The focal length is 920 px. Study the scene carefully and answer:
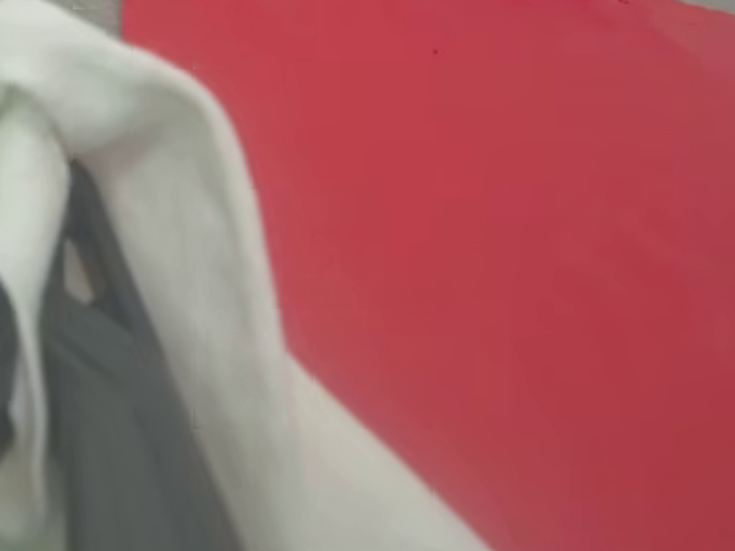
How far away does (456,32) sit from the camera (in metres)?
0.308

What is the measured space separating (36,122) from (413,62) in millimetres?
214

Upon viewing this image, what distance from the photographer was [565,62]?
12.47 inches

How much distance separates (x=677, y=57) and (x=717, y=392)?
15.8cm

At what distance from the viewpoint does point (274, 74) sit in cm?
25.3

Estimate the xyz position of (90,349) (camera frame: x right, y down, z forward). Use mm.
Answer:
(-21, 6, 72)

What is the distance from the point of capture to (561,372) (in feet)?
0.715

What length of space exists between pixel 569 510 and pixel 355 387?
43mm

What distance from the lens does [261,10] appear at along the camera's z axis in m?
0.276

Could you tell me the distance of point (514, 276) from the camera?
23.2 centimetres

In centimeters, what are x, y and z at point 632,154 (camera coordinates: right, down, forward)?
(7.2, -3.5, 28.8)

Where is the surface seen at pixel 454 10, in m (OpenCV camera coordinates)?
(0.030, -0.089, 0.321)

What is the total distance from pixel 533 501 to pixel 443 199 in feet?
0.255

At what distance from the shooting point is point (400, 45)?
0.288 metres

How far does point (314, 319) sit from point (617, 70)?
0.173 metres

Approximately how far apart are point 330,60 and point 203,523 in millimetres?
218

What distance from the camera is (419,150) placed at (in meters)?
0.251

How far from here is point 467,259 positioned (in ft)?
0.752
